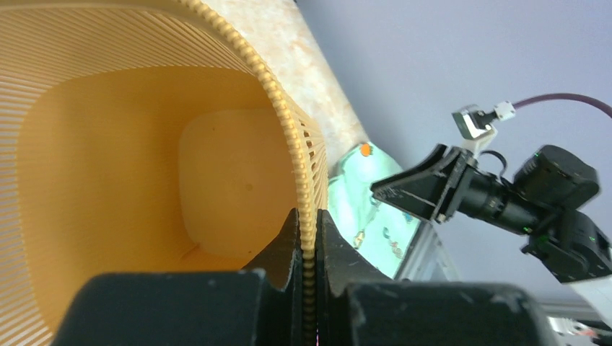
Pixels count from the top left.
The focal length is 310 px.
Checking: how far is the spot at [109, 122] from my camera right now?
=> Judging by eye, the spot at [109, 122] is 0.194 meters from the camera.
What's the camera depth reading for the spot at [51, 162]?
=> From the viewpoint of this photo, the spot at [51, 162] is 0.173 meters away.
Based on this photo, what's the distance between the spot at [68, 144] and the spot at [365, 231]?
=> The Euclidean distance from the spot at [68, 144] to the spot at [365, 231] measures 0.567 meters.
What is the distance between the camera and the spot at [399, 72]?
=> The distance from the camera to the spot at [399, 72] is 0.736 meters.
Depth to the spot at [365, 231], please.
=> Seen from the camera, the spot at [365, 231] lies at a depth of 0.665 meters.
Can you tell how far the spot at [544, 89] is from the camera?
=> Seen from the camera, the spot at [544, 89] lies at a depth of 0.596 meters.
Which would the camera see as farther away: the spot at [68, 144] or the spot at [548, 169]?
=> Comparing the spot at [548, 169] and the spot at [68, 144], the more distant object is the spot at [548, 169].
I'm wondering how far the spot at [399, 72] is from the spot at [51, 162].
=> The actual distance between the spot at [51, 162] and the spot at [399, 72] is close to 0.705 meters.
